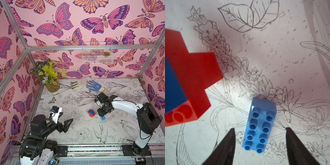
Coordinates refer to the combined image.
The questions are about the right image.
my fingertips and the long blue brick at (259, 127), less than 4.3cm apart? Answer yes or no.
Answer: Yes
